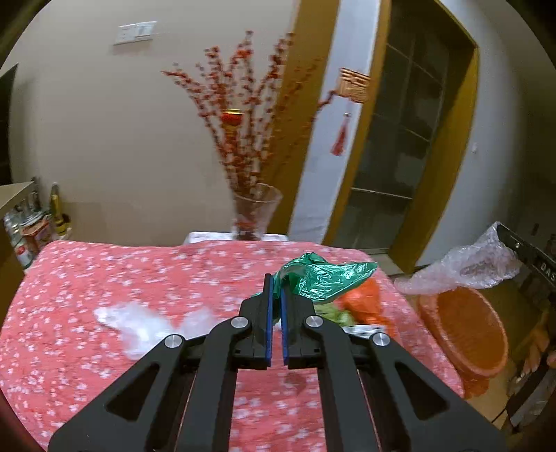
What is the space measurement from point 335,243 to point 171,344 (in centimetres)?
156.7

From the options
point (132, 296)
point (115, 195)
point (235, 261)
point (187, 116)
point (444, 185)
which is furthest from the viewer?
point (444, 185)

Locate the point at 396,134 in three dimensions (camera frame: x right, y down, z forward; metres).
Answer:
(0.798, -0.615, 1.180)

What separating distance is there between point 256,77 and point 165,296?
741mm

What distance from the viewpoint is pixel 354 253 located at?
1.421 ft

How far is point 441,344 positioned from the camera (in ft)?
0.778

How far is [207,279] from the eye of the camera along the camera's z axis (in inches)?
11.64

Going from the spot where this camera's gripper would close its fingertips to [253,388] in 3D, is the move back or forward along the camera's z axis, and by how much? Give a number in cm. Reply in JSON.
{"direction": "forward", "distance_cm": 4.4}

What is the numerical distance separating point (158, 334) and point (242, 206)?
1.247ft

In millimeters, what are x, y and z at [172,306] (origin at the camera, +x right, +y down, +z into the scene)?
(-135, 104, 238)

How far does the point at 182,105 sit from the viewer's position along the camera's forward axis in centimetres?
62.3

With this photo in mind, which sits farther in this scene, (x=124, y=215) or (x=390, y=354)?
(x=124, y=215)

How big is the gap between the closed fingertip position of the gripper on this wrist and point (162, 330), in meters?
0.154

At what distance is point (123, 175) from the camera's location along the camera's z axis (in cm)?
68.3

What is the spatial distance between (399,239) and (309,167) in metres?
1.267

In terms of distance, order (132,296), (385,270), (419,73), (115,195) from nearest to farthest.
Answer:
(132,296), (115,195), (419,73), (385,270)

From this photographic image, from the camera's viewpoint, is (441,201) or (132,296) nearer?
(132,296)

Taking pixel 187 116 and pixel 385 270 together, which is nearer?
pixel 187 116

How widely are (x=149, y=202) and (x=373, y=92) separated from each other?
41.58 inches

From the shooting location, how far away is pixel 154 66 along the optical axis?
0.503m

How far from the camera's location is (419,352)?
0.226m

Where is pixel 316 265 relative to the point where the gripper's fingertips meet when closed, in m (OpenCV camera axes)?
(0.026, -0.009, 0.009)

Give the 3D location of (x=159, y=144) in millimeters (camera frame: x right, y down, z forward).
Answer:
(-439, -303, 674)

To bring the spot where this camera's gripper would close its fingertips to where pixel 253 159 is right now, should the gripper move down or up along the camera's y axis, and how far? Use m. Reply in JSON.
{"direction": "up", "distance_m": 0.190}

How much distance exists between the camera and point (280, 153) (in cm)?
79.0

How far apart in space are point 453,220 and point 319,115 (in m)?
1.583

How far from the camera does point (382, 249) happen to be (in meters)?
1.750
